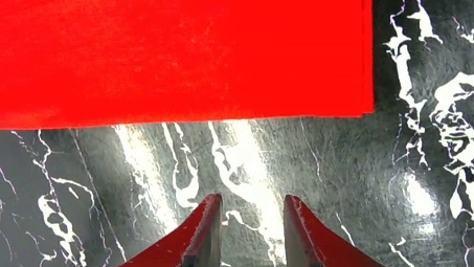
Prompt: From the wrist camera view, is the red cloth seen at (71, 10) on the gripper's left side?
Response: Yes

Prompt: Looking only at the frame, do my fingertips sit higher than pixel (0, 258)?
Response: Yes

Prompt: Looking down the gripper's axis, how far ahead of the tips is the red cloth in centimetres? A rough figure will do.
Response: 16 cm

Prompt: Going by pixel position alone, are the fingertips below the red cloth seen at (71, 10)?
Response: Yes

